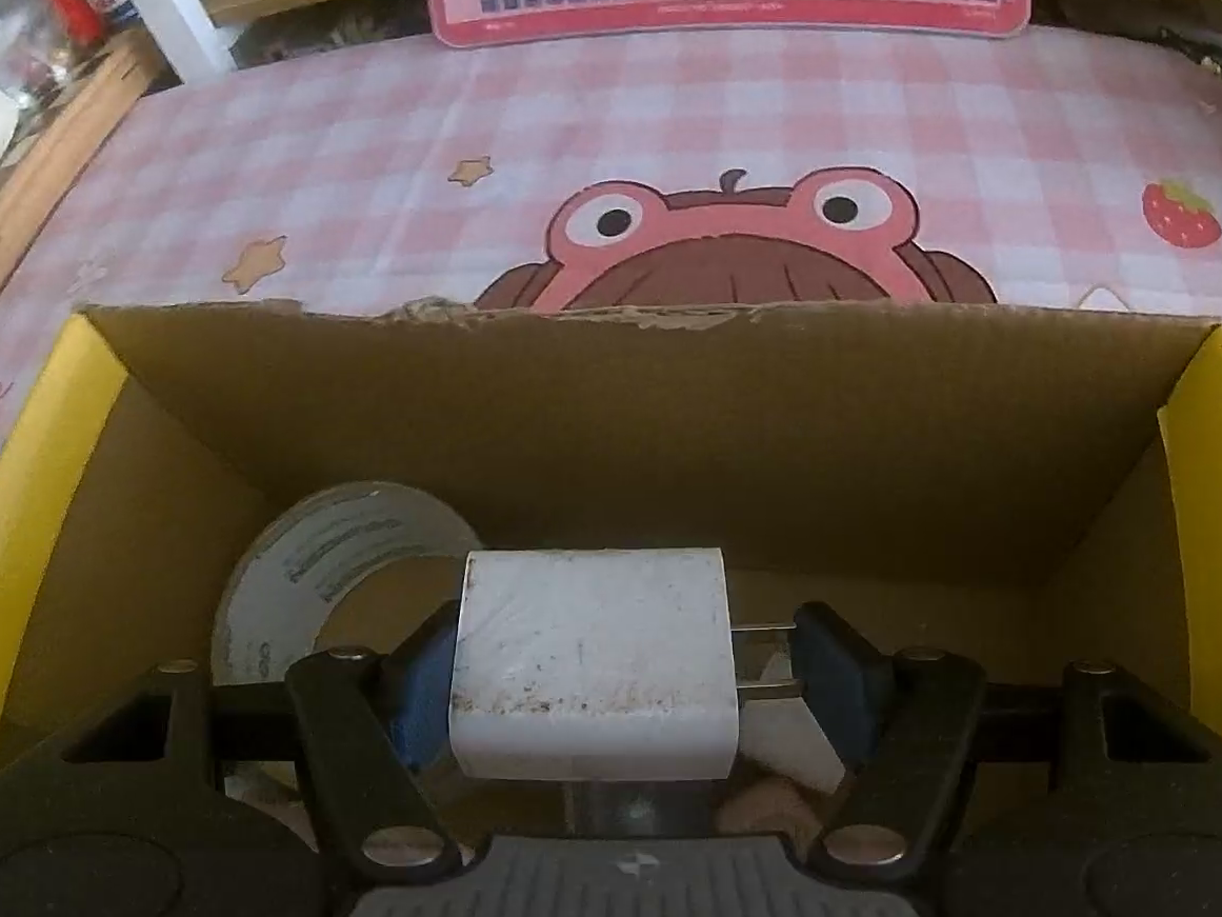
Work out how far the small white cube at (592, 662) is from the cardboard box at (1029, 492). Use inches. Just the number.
3.7
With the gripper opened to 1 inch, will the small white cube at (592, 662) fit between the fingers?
nope
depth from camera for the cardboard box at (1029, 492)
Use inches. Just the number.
5.7
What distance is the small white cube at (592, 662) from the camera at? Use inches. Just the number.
4.7
